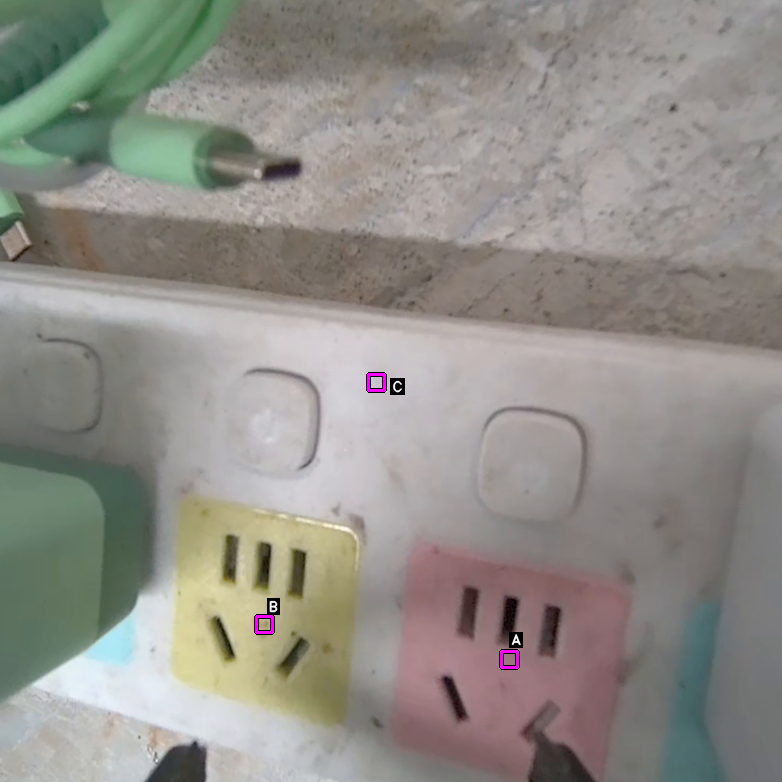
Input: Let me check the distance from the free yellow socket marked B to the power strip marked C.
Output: Approx. 4.5 centimeters
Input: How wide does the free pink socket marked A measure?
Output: Approx. 3.4 centimeters
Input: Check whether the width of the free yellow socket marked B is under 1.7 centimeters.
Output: No
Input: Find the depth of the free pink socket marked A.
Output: Approx. 10.5 centimeters
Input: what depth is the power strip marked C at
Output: Approx. 10.5 centimeters
